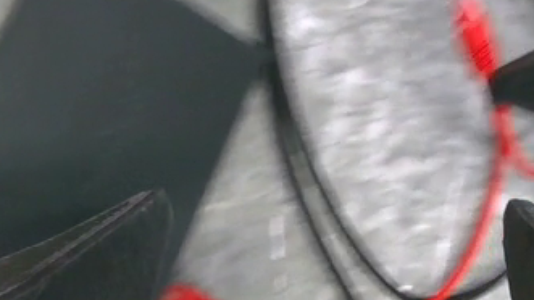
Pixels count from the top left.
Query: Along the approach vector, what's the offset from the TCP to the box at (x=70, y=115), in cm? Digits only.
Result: 7.3
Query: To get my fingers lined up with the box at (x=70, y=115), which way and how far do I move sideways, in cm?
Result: 10.3 left
